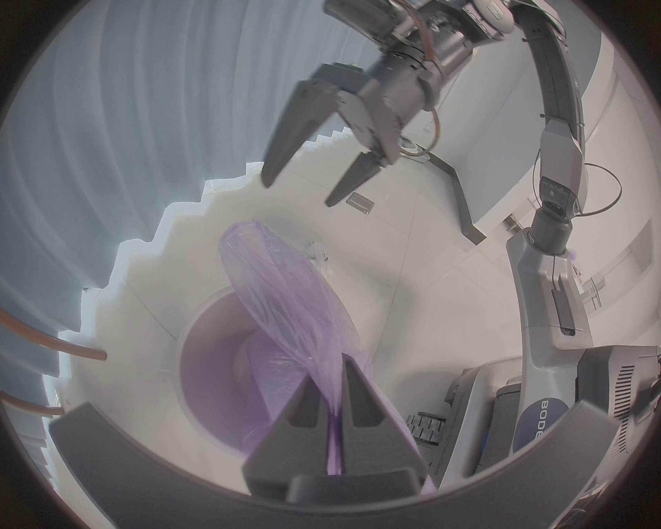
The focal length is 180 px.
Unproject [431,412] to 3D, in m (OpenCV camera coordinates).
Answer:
(0.297, 0.436, 0.386)

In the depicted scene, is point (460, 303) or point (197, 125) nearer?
point (197, 125)

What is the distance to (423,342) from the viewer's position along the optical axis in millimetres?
512

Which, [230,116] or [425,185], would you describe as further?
[425,185]

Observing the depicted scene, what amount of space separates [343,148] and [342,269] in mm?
888

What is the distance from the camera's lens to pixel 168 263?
1.340 feet

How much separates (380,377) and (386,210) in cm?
68.7

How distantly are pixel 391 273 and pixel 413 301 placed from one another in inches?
5.03

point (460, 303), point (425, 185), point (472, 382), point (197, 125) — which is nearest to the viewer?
point (472, 382)

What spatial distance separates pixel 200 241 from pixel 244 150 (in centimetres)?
39.1

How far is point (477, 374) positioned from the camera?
277mm

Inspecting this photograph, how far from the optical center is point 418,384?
434 mm

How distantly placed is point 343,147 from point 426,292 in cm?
100.4

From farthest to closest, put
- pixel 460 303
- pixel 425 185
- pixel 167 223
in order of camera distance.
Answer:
pixel 425 185, pixel 460 303, pixel 167 223

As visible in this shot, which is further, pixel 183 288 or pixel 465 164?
pixel 465 164

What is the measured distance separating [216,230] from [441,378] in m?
0.872

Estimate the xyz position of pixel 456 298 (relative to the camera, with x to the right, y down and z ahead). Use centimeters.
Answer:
(52.9, 14.1, 64.9)

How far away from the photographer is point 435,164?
1476 millimetres

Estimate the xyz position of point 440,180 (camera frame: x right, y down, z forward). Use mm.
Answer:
(928, -718, 1278)

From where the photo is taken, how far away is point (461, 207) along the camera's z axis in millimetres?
1079

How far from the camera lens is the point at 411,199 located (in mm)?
933

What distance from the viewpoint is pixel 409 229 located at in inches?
30.71

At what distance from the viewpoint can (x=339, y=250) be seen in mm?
610
